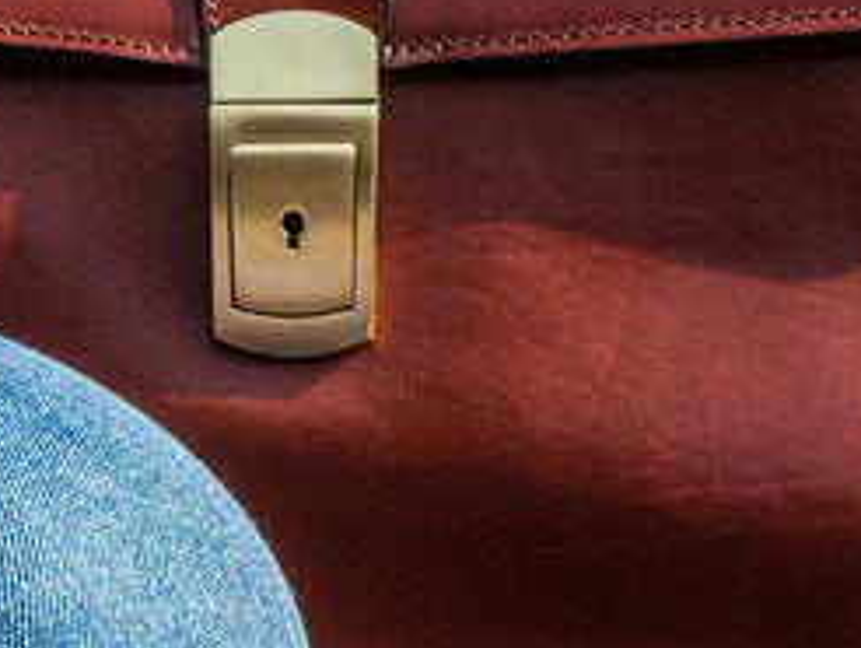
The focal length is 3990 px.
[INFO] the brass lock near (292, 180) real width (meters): 0.034
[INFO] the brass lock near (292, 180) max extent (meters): 0.069
